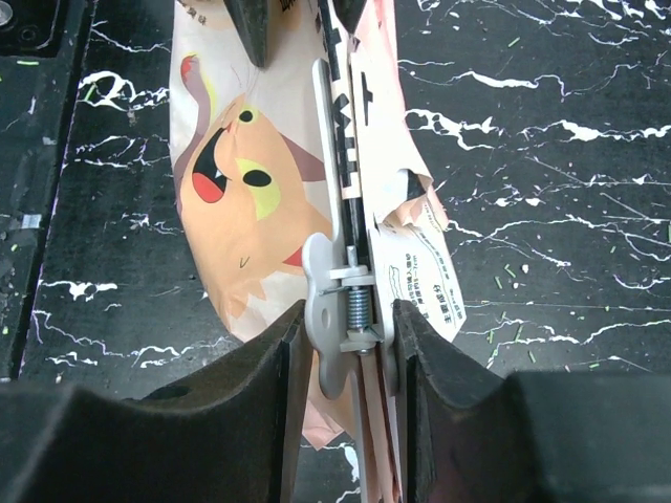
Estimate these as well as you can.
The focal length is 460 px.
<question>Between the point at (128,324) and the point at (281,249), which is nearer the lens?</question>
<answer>In the comparison between the point at (281,249) and the point at (128,324), the closer to the camera is the point at (281,249).</answer>
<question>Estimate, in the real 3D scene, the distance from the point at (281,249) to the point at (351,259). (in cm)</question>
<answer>The straight-line distance between the point at (281,249) and the point at (351,259) is 4.4 centimeters.</answer>
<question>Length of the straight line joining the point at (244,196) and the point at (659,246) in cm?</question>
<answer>distance from the point at (244,196) to the point at (659,246) is roughly 27.7 centimeters</answer>
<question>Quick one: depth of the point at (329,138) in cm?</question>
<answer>As far as I can tell, the point at (329,138) is 14.6 centimeters from the camera.</answer>
